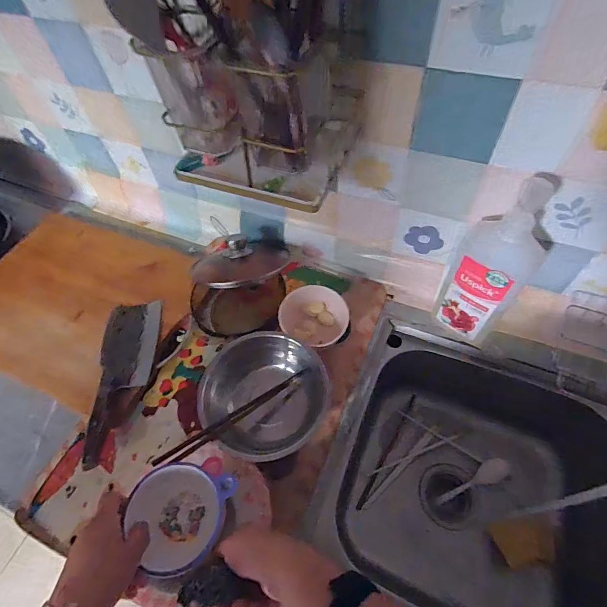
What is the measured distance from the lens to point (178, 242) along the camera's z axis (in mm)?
788

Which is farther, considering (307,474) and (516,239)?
(307,474)

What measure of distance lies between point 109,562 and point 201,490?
0.123 metres

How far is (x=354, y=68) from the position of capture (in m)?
0.404

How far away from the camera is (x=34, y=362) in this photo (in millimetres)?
628

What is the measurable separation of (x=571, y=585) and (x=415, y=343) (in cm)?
41.9

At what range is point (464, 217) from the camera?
21.98 inches

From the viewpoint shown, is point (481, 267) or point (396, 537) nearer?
point (481, 267)

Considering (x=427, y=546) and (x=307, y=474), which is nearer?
(x=307, y=474)

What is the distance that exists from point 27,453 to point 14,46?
69.6 centimetres

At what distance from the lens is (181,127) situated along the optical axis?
0.419m

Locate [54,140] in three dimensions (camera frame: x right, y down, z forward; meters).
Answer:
(-0.549, -0.360, 0.815)

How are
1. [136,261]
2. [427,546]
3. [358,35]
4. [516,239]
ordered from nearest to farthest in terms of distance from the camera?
[358,35]
[516,239]
[427,546]
[136,261]

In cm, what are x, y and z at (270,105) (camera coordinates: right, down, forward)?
(-3.2, -19.0, 35.4)

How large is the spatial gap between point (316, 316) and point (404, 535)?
1.408 ft

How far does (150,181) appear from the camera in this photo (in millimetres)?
793

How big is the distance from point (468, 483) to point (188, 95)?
30.70 inches

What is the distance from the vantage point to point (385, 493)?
2.297 feet

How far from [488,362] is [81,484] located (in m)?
0.670

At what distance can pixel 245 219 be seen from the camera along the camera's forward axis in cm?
73.0

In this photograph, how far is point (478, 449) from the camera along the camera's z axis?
751 millimetres

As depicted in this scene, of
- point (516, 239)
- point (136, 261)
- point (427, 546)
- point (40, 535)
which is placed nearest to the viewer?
point (516, 239)

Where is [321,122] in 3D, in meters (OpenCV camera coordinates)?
(0.020, -0.195, 0.398)
